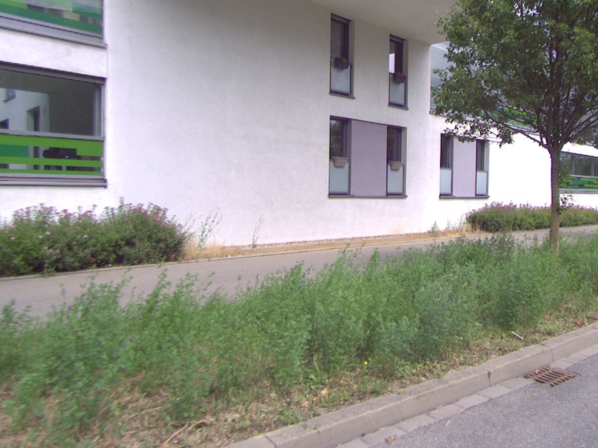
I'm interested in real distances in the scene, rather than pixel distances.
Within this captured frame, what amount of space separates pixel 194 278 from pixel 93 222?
3109 mm

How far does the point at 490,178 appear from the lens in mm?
19929

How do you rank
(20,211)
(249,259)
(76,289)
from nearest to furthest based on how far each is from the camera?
(76,289) → (20,211) → (249,259)

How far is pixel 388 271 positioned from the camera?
7.60 meters

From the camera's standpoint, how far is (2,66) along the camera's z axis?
9241mm

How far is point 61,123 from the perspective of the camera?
44.4 ft

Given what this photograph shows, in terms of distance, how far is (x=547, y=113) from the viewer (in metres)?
8.14

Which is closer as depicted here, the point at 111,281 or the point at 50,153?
the point at 111,281

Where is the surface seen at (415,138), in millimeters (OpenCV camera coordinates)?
(3977, -2806, 16587)

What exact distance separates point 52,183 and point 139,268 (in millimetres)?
2407

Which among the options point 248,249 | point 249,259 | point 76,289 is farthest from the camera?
point 248,249

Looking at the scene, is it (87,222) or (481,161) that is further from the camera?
(481,161)

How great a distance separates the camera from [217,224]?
39.6 feet

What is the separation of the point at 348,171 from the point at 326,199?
3.98ft

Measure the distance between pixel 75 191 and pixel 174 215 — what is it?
209 cm

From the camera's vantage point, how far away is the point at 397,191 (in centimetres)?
1629

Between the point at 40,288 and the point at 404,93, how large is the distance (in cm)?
1234

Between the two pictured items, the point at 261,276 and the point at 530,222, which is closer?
the point at 261,276

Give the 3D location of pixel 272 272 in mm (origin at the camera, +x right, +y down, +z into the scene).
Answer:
(-460, 831, 9156)

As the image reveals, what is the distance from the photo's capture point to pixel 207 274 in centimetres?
881

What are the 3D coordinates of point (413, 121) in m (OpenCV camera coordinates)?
(3.86, -3.34, 16.46)

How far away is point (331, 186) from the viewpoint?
1439cm

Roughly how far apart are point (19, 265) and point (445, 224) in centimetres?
1382
